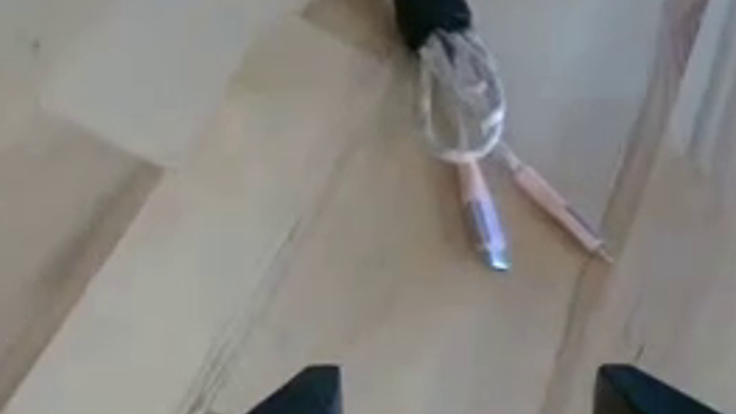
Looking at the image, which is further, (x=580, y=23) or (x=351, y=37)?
(x=580, y=23)

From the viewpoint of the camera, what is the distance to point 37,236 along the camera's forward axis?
9.72 inches

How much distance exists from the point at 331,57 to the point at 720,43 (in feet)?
0.480

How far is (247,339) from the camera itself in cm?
24.4

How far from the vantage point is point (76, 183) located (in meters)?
0.256

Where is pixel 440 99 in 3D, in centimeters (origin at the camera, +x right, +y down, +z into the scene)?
(2.3, -3.3, 28.2)

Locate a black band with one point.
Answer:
(435, 12)

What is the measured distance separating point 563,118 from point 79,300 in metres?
0.162

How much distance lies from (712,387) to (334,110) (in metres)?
0.141

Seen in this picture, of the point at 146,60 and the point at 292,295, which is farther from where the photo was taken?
the point at 146,60

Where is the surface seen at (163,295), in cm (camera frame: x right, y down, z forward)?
(-5.5, 2.4, 24.5)

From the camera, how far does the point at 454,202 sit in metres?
0.276

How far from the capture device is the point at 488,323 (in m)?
0.259

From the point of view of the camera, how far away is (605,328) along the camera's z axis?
265 millimetres

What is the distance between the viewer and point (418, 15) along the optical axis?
29.0cm

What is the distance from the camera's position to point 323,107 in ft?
0.933

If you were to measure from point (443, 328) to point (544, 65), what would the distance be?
106 millimetres
